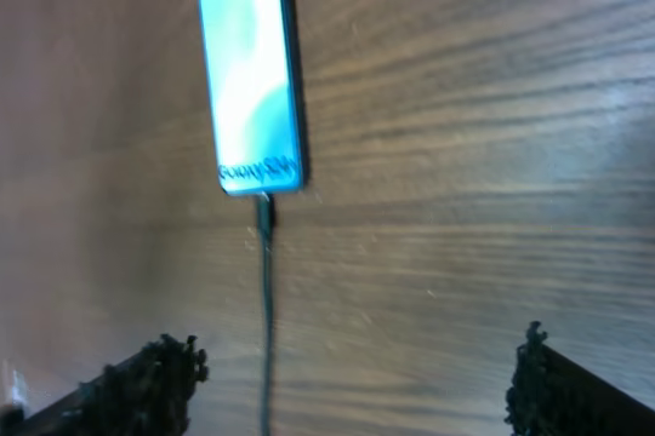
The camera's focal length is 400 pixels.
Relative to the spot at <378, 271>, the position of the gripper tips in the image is lower.
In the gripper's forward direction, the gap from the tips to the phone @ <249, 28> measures 17 centimeters.
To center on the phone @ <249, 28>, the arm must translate left.
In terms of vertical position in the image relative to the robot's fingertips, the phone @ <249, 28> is further up.
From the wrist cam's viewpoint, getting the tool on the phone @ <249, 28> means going up.
